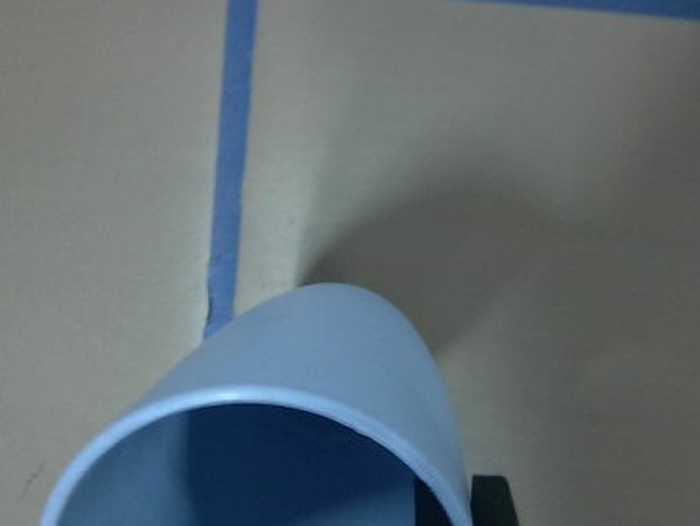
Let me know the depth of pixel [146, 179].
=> 10.8 in
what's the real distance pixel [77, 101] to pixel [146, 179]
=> 1.5 in
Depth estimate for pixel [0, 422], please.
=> 12.0 in
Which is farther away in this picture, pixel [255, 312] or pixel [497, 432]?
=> Pixel [497, 432]
